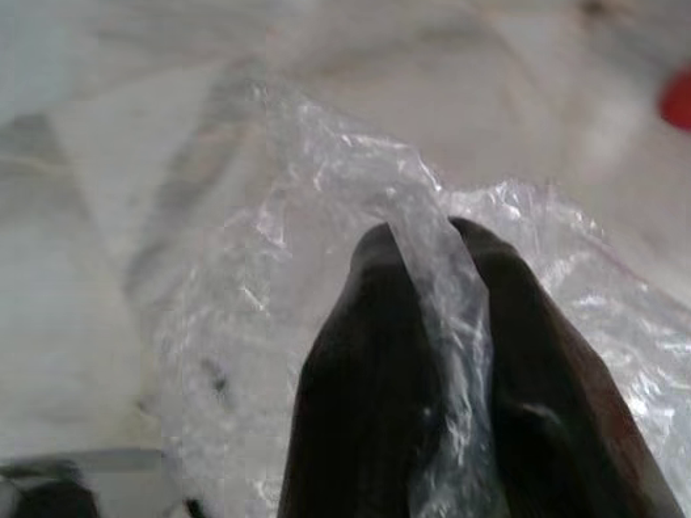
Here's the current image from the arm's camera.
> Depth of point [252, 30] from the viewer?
0.803 m
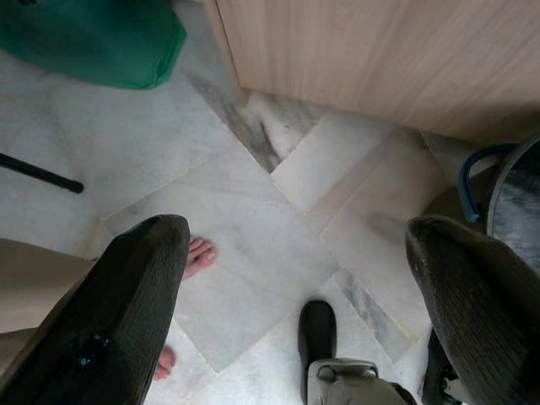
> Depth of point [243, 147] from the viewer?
0.705 m
